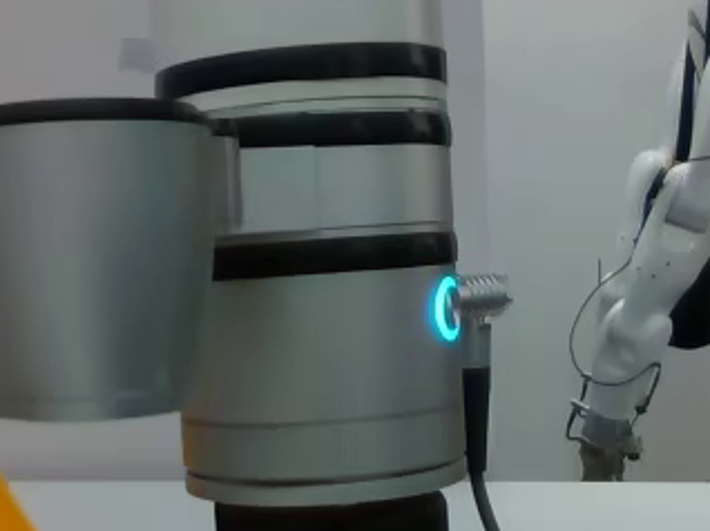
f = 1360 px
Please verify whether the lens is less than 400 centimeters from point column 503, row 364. yes
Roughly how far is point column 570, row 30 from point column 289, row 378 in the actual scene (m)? approx. 2.267 meters
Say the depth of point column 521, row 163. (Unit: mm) approx. 2495 millimeters
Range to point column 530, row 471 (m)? approx. 2.575 meters
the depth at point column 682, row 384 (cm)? approx. 249.8 centimeters
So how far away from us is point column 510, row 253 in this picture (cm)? approx. 252.4 centimeters
